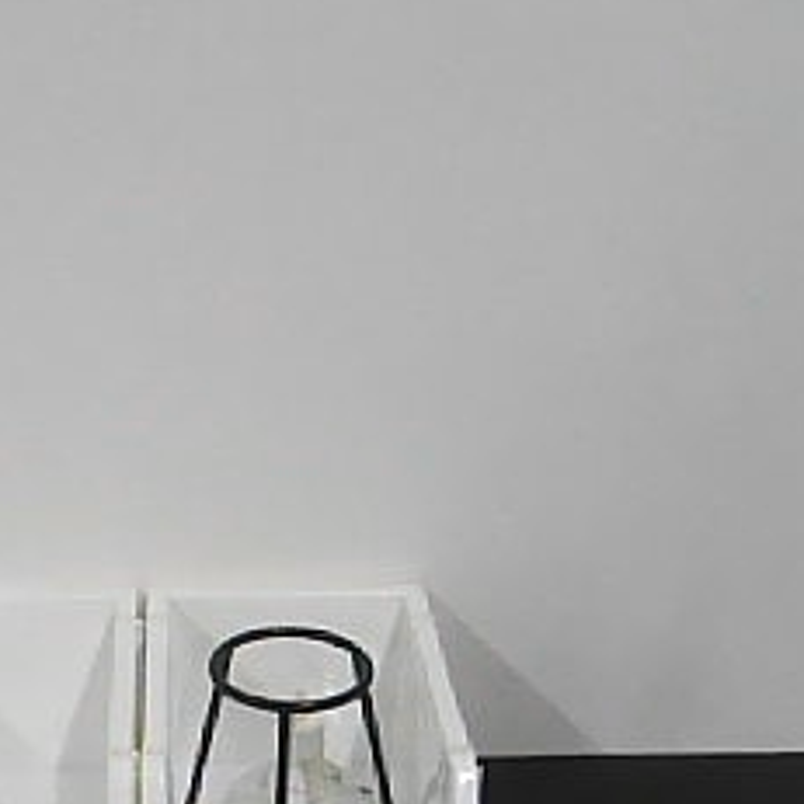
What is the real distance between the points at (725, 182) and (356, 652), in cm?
31.2
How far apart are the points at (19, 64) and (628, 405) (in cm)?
36.0
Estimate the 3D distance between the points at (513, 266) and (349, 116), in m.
0.12
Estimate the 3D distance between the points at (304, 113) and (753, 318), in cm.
26.1
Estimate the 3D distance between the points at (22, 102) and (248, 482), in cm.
23.0
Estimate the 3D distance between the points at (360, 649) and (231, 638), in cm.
7.2
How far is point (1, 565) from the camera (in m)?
0.94
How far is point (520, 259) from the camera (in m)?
0.88
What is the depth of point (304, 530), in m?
0.94
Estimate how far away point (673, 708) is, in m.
0.99
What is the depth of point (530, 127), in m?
0.85
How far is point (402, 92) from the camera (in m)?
0.84
